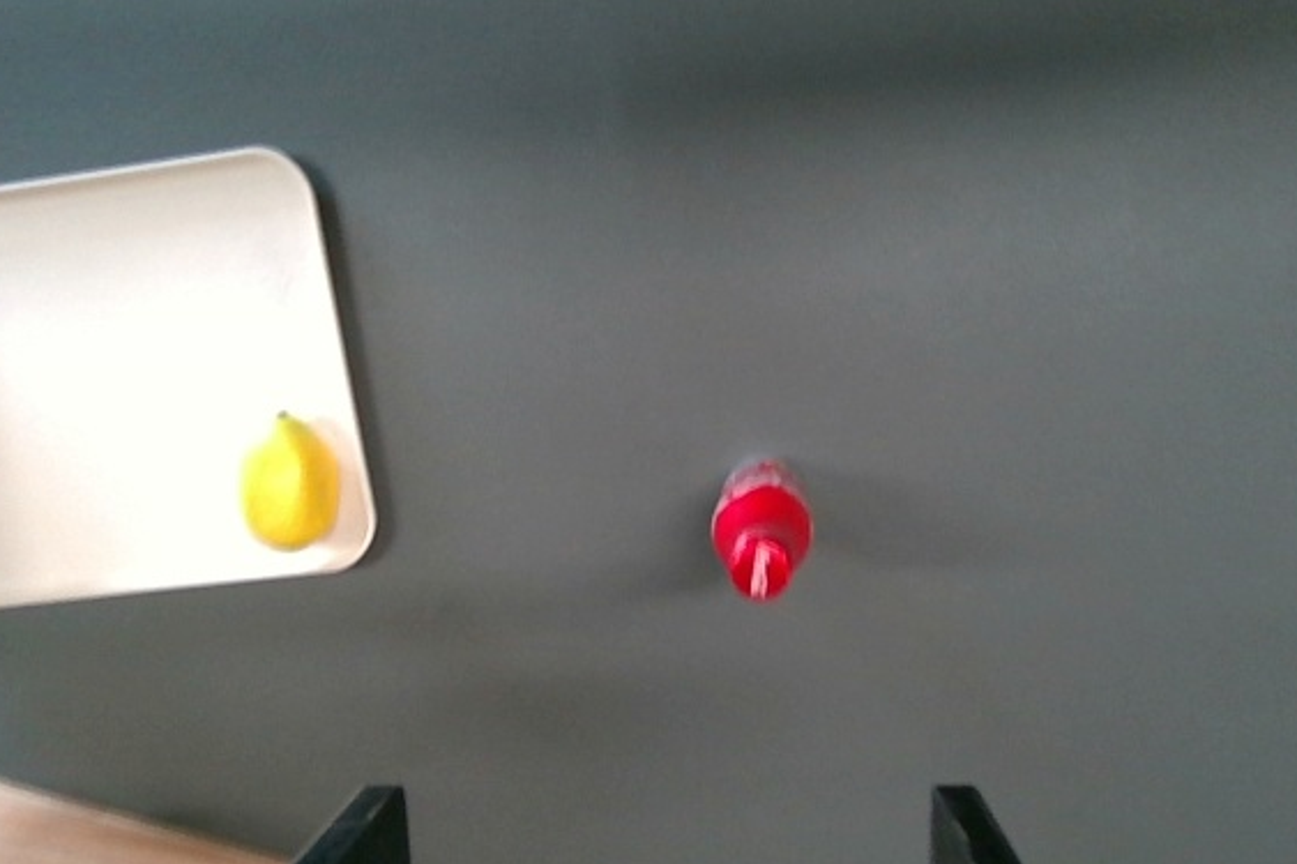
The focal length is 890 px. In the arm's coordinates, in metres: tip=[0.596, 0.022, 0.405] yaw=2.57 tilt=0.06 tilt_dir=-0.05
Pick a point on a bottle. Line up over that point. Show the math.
Bottle: pixel (763, 519)
Going straight down, the gripper lands at: (732, 507)
Offset right in the image ≈ 0.017 m
Offset up in the image ≈ -0.002 m
Image right, in the arm's axes = (cos(yaw), sin(yaw)) = (cos(2.57), sin(2.57)) = (-0.841, 0.541)
Image up, in the arm's axes = (-sin(yaw), cos(yaw)) = (-0.541, -0.841)
Move = offset right · image right + offset up · image up = 0.017 · (-0.841, 0.541) + (-0.002) · (-0.541, -0.841) = (-0.013, 0.011) m
New position = tip + move = (0.596, 0.022) + (-0.013, 0.011) = (0.583, 0.033) m
Length of the move = √((-0.013)² + 0.011²) = 0.017 m
Lined up before moving (within 0.02 m)? 0.017 < 0.02, so yes
